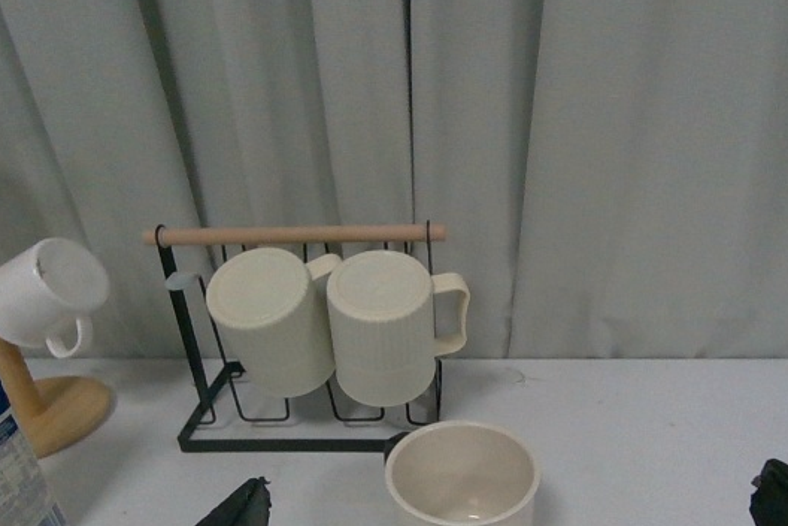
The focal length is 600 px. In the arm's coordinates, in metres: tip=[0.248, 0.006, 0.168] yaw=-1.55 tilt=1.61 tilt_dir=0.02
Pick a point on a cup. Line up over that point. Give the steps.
Cup: pixel (463, 478)
Where the gripper would land: below the picture
Error right in the picture ≈ 0.001 m
Error up in the picture ≈ 0.253 m
Picture right, in the arm's axes = (cos(yaw), sin(yaw)) = (cos(-1.55), sin(-1.55)) = (0.021, -1.000)
Picture up, in the arm's axes = (-sin(yaw), cos(yaw)) = (1.000, 0.021)
Move = error right * picture right + error up * picture up = 0.001 * (0.021, -1.000) + 0.253 * (1.000, 0.021) = (0.253, 0.004) m
New position = tip + move = (0.248, 0.006) + (0.253, 0.004) = (0.501, 0.010) m
Distance to move = sqrt(0.253^2 + 0.004^2) = 0.253 m
Lined up already (within 0.02 m)? 0.253 >= 0.02, so no
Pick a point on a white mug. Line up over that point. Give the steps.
White mug: pixel (381, 292)
Where the gripper would land: below the picture
Error right in the picture ≈ -0.054 m
Error up in the picture ≈ 0.308 m
Picture right, in the arm's axes = (cos(yaw), sin(yaw)) = (cos(-1.55), sin(-1.55)) = (0.021, -1.000)
Picture up, in the arm's axes = (-sin(yaw), cos(yaw)) = (1.000, 0.021)
Move = error right * picture right + error up * picture up = -0.054 * (0.021, -1.000) + 0.308 * (1.000, 0.021) = (0.307, 0.060) m
New position = tip + move = (0.248, 0.006) + (0.307, 0.060) = (0.555, 0.066) m
Distance to move = sqrt(0.307^2 + 0.060^2) = 0.313 m
Lined up already (within 0.02 m)? 0.313 >= 0.02, so no
